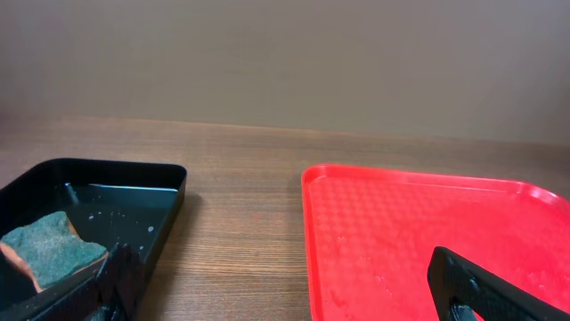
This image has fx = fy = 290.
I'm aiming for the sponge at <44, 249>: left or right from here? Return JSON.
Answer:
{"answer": "left"}
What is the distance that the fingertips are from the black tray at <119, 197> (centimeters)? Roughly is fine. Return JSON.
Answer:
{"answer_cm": 35}
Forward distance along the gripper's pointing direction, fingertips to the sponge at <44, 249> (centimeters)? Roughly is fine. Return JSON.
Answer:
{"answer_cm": 12}
